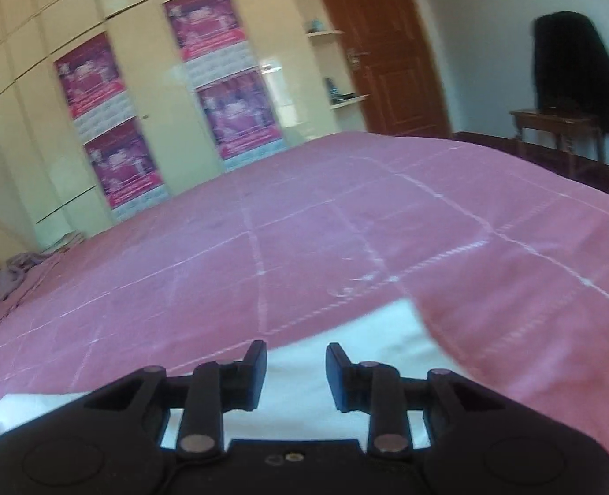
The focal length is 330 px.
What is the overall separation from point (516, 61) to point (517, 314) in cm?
237.8

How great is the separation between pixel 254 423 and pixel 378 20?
114.98 inches

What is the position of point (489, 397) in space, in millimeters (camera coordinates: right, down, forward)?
(48, 37, 67)

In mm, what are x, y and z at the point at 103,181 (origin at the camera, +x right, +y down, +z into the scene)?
(-1268, -443, 1764)

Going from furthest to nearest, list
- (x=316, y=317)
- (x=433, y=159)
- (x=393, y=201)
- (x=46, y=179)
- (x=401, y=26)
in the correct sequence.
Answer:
(x=401, y=26) → (x=46, y=179) → (x=433, y=159) → (x=393, y=201) → (x=316, y=317)

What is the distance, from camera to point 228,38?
1.664m

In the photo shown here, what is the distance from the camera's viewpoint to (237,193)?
85.4 cm

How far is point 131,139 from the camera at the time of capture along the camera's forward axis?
68.13 inches

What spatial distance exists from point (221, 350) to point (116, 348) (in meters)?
0.182

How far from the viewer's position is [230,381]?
3.58 inches

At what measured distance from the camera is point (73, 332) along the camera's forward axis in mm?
444

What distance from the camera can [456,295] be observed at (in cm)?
24.6

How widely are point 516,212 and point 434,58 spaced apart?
2.819 meters

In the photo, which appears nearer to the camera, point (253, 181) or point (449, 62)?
point (253, 181)

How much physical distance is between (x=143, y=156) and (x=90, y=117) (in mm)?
462

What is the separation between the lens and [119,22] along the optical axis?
4.673ft

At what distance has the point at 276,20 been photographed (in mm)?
1687

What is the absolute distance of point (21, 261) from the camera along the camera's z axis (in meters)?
1.140

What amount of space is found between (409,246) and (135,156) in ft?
6.318

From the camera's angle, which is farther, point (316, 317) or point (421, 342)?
point (316, 317)

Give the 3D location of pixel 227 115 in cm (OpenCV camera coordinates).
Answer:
(-46.5, -81.5, 184.1)

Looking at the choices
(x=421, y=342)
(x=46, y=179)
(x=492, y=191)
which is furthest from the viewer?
(x=46, y=179)

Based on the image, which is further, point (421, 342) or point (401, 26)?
point (401, 26)
